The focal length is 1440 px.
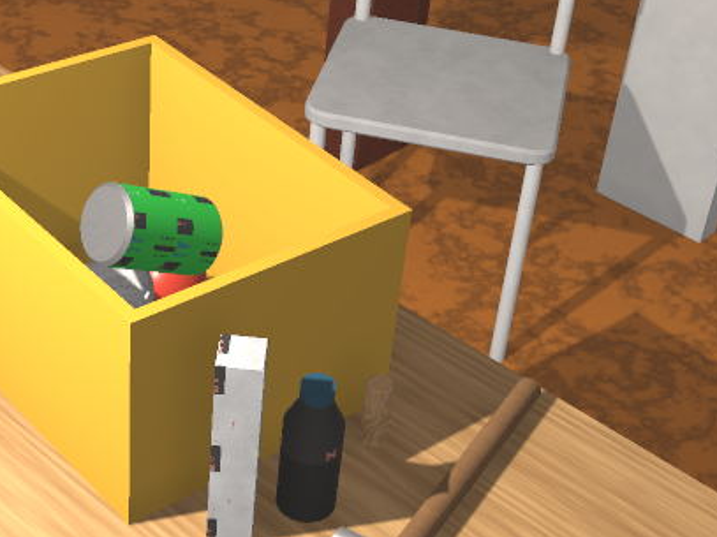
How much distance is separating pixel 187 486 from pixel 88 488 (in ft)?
0.289

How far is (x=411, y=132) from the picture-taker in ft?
8.074

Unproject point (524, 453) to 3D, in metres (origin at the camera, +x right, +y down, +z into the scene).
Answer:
(0.157, 0.176, 1.365)

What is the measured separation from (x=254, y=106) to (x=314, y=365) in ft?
0.907

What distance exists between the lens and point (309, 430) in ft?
3.956

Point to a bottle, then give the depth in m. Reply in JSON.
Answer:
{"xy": [310, 451], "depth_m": 1.213}

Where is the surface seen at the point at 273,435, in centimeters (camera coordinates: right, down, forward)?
(-7.8, 15.4, 131.6)

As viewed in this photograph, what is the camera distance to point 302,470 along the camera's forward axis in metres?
1.227

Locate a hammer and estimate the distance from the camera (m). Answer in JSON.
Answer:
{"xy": [436, 511], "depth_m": 1.254}

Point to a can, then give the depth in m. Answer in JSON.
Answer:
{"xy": [150, 229], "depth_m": 1.242}

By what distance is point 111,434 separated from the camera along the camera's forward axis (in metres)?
1.203

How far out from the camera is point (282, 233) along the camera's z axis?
1.431 meters

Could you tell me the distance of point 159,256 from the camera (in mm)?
1261

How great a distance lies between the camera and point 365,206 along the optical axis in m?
1.314

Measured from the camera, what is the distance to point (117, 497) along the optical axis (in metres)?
1.236

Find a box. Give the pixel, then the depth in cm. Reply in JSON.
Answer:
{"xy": [236, 435], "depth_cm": 116.5}

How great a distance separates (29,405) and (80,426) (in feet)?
0.313
